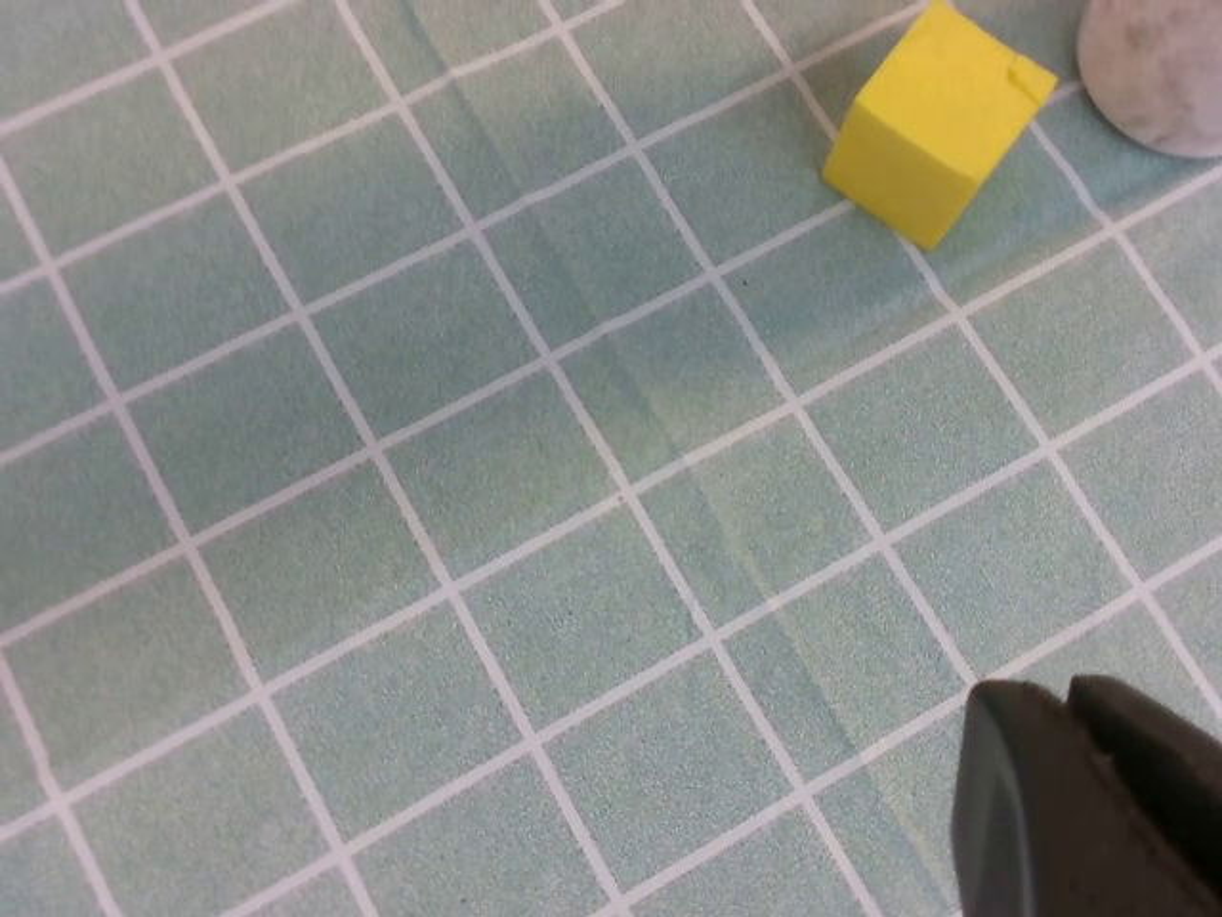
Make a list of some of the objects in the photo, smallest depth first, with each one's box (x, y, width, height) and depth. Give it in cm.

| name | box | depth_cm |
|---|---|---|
| yellow cube | [823, 0, 233, 248] | 26.8 |
| pinkish white round object | [1077, 0, 145, 159] | 28.0 |

